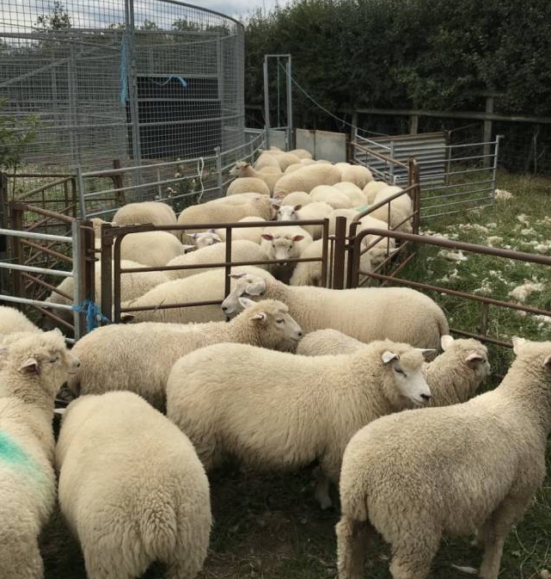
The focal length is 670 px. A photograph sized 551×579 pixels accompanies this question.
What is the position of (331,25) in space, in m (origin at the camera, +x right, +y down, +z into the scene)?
(1.69, -8.00, 20.40)

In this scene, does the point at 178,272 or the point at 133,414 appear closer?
the point at 133,414

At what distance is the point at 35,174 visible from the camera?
889cm

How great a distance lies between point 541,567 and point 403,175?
36.1 ft

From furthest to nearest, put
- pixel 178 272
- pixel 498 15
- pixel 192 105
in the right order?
pixel 498 15
pixel 192 105
pixel 178 272

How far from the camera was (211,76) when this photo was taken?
1161 centimetres

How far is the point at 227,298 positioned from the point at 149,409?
1.77 meters

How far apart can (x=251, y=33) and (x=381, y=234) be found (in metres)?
19.5

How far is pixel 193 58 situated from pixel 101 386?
8.17m

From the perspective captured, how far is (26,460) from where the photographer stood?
314 cm

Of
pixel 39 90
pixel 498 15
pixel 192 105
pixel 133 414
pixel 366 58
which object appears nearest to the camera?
pixel 133 414

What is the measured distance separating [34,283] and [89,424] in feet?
11.2

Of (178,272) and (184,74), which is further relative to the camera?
(184,74)

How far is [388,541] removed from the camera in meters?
2.94

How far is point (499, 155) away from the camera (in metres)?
16.2

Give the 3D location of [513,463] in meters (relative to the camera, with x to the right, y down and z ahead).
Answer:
(1.15, 0.84, 3.21)

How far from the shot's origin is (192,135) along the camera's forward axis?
1125 centimetres

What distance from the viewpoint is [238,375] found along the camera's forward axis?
3.79m

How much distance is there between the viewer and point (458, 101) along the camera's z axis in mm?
16941

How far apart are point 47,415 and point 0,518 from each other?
1108mm

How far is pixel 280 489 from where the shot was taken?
4.17m

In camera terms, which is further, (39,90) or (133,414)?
(39,90)

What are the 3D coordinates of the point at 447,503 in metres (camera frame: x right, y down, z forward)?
(0.75, 0.94, 2.92)
